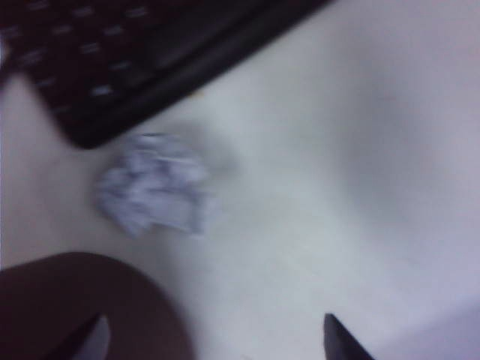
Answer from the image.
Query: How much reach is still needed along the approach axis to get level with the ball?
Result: 4.4 inches
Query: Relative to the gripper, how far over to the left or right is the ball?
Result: Left 1.9 inches
